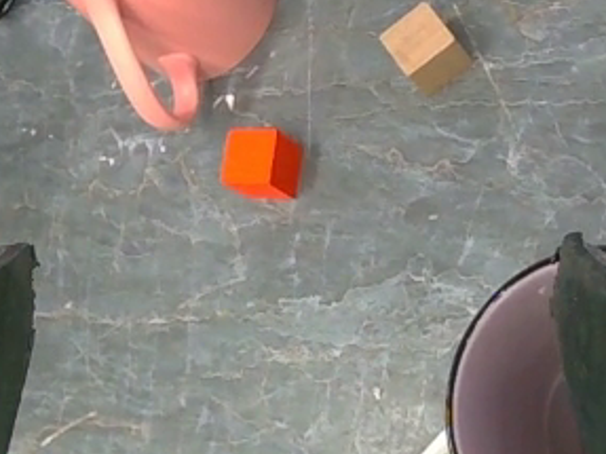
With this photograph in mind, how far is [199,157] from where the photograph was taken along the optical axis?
0.440 meters

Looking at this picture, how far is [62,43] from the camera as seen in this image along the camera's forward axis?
50.3 centimetres

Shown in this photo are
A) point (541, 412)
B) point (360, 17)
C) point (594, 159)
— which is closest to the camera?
point (541, 412)

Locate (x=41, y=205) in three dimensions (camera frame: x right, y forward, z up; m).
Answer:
(-0.137, 0.479, 0.012)

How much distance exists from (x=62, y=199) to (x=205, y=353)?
125 millimetres

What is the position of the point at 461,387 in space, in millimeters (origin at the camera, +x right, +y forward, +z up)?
(45, 264, -45)

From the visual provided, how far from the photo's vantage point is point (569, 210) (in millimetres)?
354

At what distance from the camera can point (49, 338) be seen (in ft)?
1.491

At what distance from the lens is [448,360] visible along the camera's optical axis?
361 millimetres

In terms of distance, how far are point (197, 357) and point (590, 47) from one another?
215 millimetres

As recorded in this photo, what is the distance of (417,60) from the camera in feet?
1.221

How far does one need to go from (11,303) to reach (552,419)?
0.209 meters

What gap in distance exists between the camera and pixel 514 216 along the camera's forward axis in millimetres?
364

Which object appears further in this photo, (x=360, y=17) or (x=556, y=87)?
(x=360, y=17)

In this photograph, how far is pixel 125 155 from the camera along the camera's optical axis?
46.2 cm

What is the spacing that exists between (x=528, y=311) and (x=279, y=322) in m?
0.150

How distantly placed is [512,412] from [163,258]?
206 mm

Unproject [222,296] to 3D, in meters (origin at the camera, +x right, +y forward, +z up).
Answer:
(-0.036, 0.415, -0.031)

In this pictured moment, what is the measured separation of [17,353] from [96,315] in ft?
1.012

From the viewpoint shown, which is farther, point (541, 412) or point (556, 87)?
point (556, 87)

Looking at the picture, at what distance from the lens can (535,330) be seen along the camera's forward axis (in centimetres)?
27.5

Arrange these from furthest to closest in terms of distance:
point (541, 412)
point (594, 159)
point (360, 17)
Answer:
point (360, 17) → point (594, 159) → point (541, 412)
